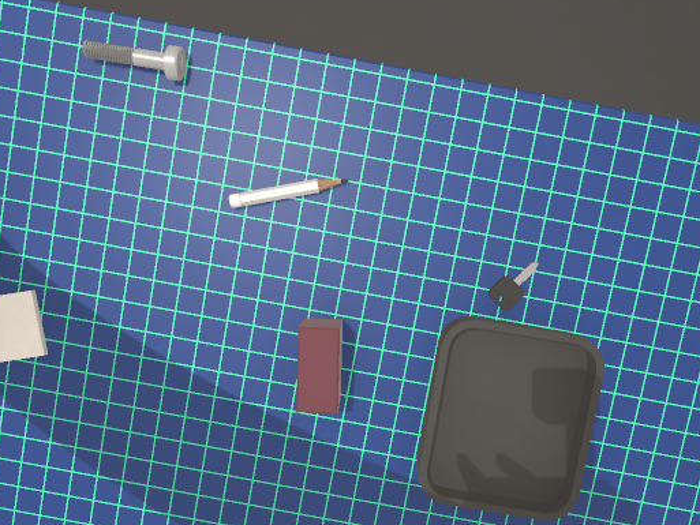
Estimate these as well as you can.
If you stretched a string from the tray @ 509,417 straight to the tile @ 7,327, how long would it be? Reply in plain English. About 38.3 centimetres.
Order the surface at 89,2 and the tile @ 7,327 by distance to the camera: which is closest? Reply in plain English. Closer: the tile @ 7,327
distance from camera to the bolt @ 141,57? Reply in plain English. Estimated at 40.7 centimetres.
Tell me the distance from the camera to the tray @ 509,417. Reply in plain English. It's 42.5 centimetres away.
